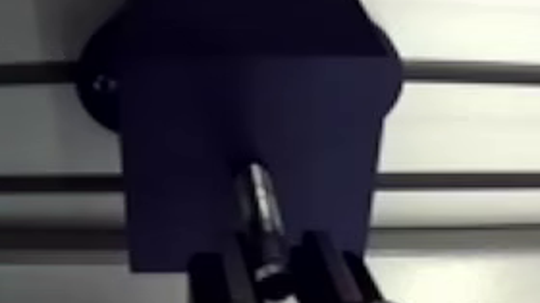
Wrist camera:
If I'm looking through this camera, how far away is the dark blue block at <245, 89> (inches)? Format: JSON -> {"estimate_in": 7.8}
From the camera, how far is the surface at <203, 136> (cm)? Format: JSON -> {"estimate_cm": 20.4}
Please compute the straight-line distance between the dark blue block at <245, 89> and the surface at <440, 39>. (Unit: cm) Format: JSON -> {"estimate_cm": 10.5}
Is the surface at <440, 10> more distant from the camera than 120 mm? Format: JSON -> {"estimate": true}
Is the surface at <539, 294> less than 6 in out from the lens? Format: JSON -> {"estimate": false}
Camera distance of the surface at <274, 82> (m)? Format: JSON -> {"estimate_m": 0.198}
